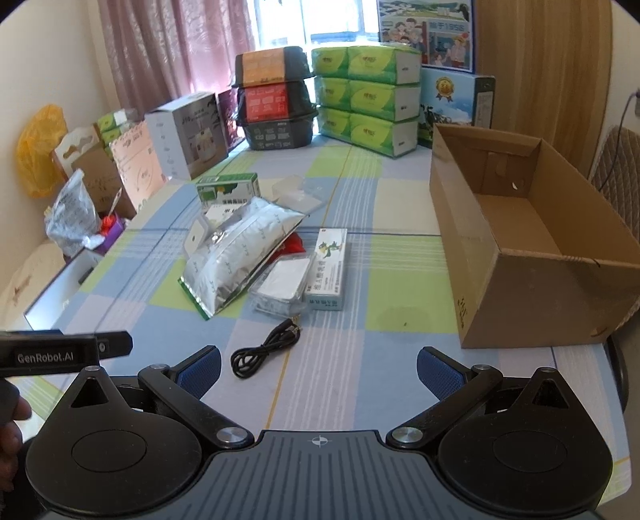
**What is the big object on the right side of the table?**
It's an open, brown cardboard box that looks empty.

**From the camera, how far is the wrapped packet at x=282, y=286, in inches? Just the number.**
12.7

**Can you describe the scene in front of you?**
I see a table with a checked cloth in blue, green and white, holding small boxes, a silvery-white pouch, plastic-wrapped items and a coiled black cable. An open cardboard box sits on the right, with stacked green packages and black containers towards the back near a window. My black gripper jaws with blue pads are in the foreground.

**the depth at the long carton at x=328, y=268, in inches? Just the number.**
13.9

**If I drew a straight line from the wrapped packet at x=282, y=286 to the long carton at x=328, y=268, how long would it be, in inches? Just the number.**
2.4

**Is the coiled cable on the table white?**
No, the coiled cable is black.

